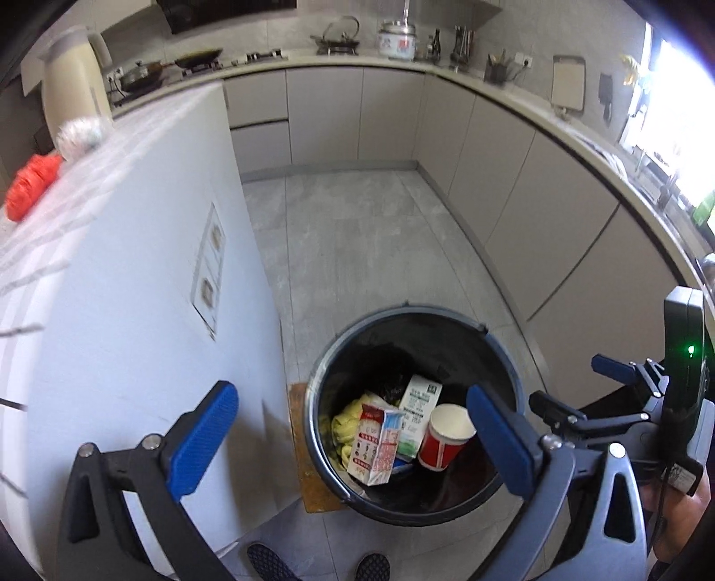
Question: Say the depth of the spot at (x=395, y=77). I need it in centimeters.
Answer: Around 113.4 cm.

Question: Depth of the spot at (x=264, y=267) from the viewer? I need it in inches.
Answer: The depth is 46.7 in.

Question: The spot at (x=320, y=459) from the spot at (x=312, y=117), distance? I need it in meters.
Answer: I'd say 1.650 m.

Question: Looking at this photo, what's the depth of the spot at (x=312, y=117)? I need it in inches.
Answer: The spot at (x=312, y=117) sits about 51.2 in away.

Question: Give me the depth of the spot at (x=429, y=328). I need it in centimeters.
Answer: The camera is 32.2 cm from the spot at (x=429, y=328).

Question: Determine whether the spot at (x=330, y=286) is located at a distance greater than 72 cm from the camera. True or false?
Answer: true

